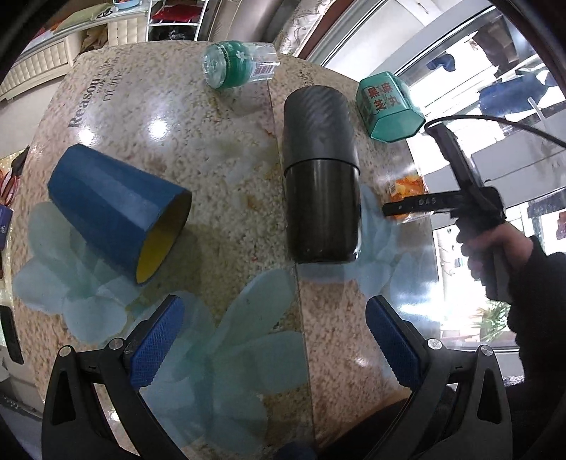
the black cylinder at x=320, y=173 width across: 2.7 in
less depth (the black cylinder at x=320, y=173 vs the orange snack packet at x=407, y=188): the black cylinder
